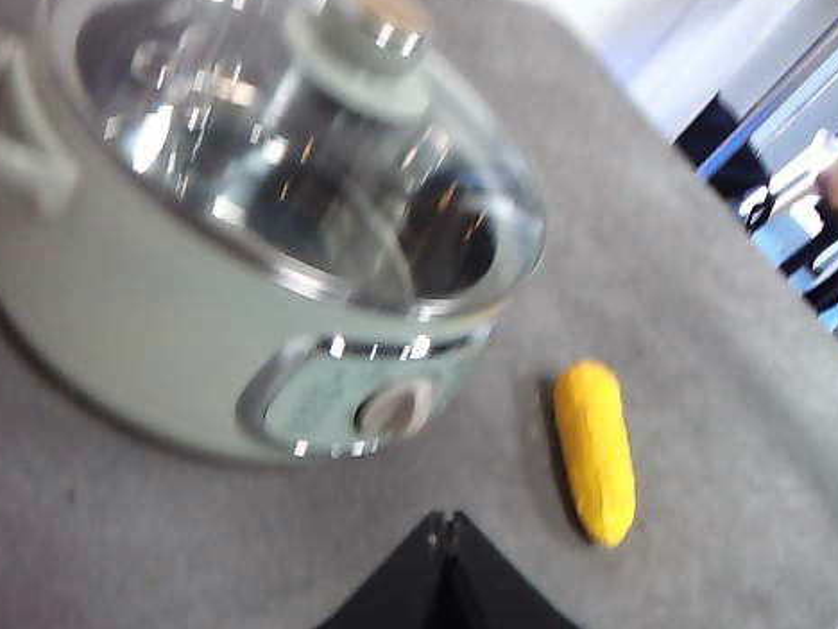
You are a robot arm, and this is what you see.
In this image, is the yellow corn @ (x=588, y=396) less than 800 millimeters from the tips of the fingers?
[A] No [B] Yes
B

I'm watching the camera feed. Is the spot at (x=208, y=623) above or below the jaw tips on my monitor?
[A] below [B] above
A

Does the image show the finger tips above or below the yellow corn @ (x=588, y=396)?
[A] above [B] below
B

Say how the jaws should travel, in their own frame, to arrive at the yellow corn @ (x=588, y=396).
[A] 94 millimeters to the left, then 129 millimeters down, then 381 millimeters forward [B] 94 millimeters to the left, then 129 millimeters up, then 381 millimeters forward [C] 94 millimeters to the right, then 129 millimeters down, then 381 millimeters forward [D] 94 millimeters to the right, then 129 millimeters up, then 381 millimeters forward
C

